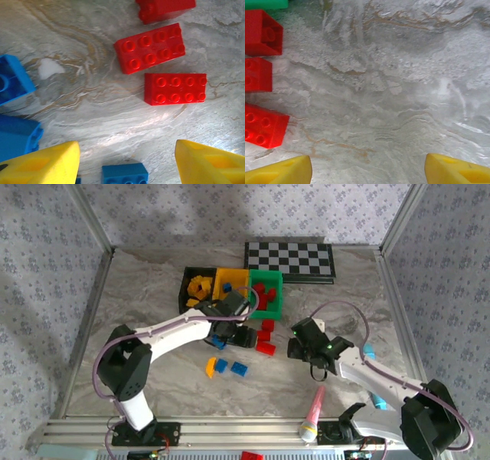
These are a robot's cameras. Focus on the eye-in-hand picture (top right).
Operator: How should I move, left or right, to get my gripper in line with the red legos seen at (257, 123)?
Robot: Left.
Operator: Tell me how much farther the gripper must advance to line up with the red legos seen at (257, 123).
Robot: About 5.7 cm.
